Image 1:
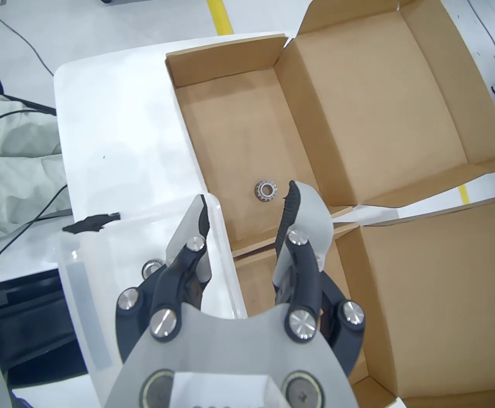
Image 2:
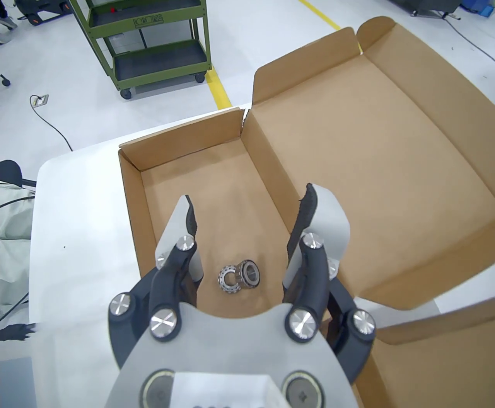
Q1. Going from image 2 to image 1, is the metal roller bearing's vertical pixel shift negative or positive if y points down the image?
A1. Negative

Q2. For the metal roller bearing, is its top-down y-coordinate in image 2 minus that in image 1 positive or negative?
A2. Positive

